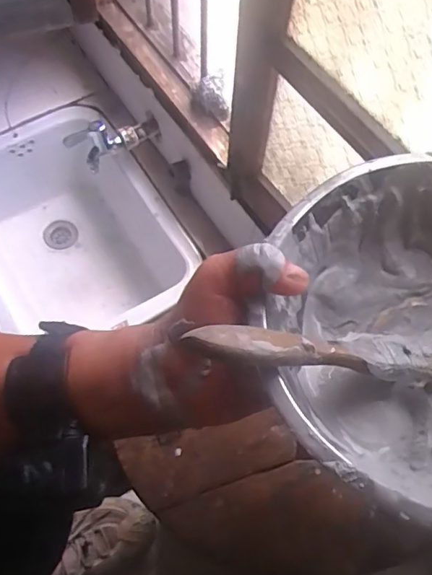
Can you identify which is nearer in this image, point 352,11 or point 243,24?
point 352,11

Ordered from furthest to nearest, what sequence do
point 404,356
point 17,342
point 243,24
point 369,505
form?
point 243,24
point 369,505
point 17,342
point 404,356

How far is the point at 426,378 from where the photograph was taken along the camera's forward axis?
10.70 inches

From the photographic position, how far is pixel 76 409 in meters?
0.279

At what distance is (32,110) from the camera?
1.032 metres

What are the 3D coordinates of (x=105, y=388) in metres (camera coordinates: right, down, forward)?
(-0.061, 0.056, 0.276)

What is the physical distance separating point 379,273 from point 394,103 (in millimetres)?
217

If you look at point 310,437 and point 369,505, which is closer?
point 310,437

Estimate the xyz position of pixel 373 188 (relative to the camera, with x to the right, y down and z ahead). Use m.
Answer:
(0.094, -0.058, 0.309)

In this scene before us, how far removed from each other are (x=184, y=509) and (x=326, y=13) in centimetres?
44.7

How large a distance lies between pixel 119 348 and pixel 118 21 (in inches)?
34.12

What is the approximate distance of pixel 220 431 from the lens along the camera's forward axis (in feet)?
1.258

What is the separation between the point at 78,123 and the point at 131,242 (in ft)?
0.831

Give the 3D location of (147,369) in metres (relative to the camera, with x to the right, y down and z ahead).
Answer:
(-0.037, 0.044, 0.271)

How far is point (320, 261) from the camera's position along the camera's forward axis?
1.044 ft

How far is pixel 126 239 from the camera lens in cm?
107.4

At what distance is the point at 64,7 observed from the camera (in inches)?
36.45

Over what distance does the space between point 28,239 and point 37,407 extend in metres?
0.865

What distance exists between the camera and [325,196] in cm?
29.7

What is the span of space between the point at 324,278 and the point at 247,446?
5.63 inches

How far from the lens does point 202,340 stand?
220 mm

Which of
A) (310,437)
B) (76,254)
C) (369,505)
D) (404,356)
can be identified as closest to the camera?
(310,437)

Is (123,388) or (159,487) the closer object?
(123,388)
